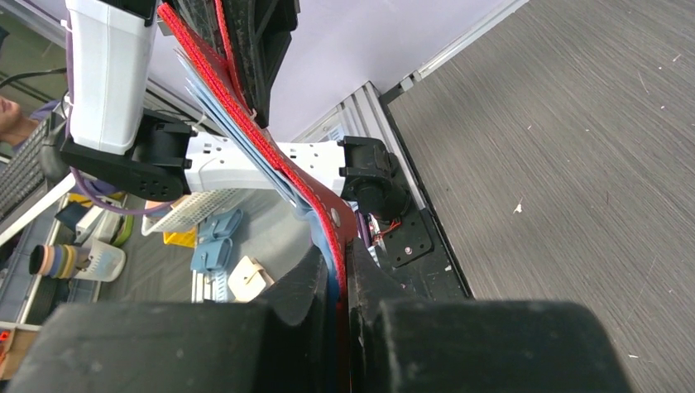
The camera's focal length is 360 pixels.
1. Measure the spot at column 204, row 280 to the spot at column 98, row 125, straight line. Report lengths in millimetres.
540
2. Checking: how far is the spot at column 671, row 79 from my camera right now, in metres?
0.414
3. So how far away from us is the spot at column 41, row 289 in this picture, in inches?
116.4
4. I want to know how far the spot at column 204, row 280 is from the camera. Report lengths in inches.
32.0
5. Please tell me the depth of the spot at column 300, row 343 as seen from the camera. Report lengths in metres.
0.046
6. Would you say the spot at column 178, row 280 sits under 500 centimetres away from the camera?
yes
